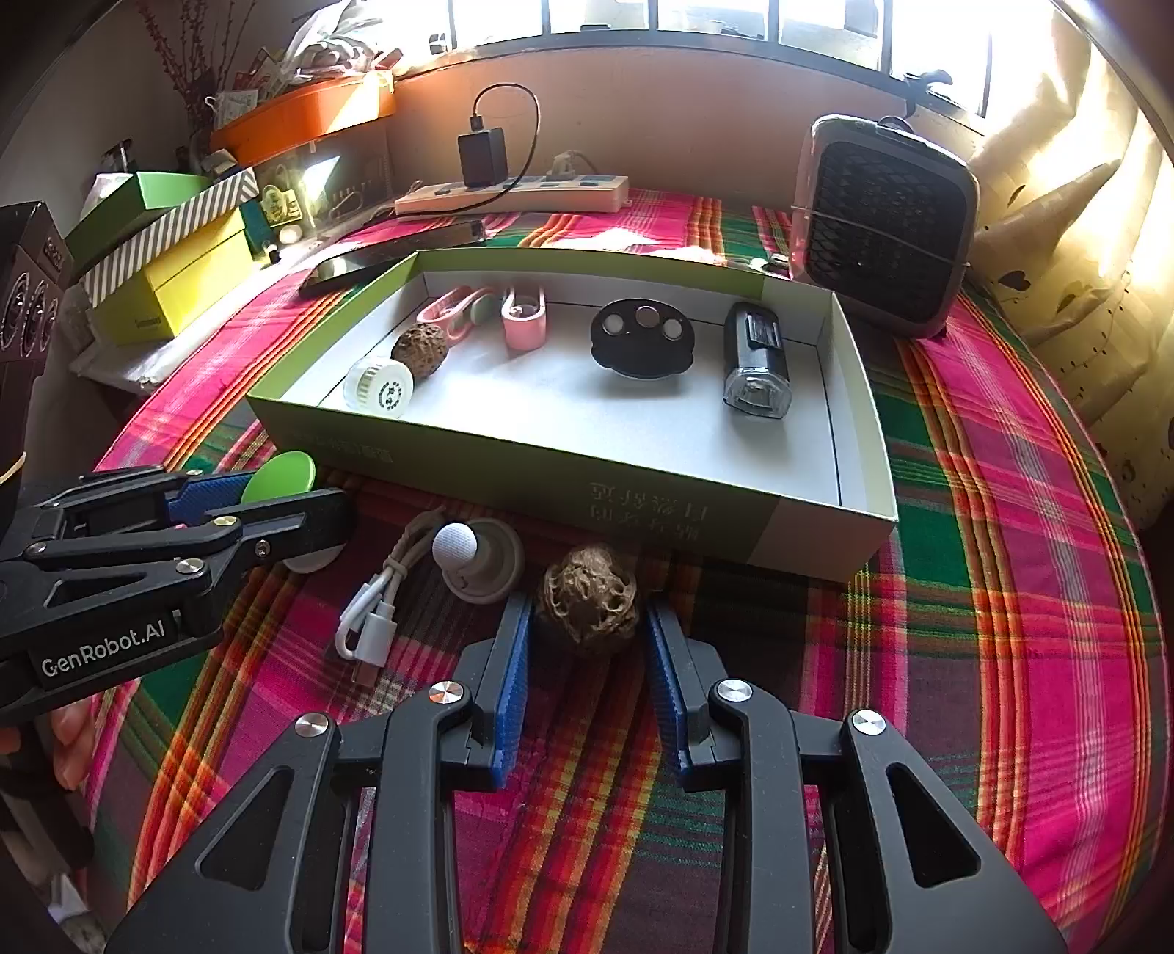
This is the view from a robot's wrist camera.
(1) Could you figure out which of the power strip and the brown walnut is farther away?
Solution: the power strip
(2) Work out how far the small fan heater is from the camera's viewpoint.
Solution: roughly 0.18 metres
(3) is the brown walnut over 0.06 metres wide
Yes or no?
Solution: no
